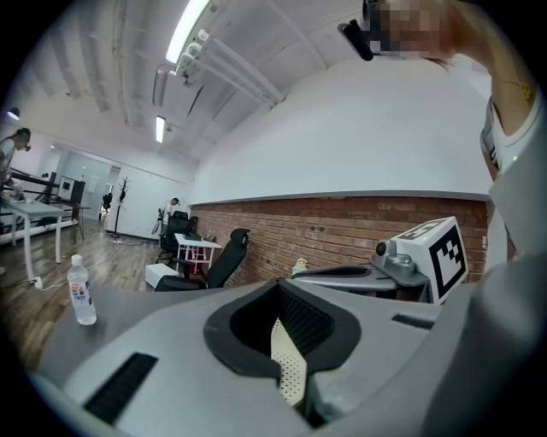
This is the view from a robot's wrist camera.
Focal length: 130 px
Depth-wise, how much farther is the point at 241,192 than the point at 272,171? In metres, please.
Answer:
Around 0.31 m, I think.
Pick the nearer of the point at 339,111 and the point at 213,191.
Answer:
That would be the point at 339,111.
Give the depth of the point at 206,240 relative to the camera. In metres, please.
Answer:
The camera is 2.01 m from the point at 206,240.
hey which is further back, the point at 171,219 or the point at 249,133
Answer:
The point at 171,219, it's more distant.
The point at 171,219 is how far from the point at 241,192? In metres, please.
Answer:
approx 2.18 m
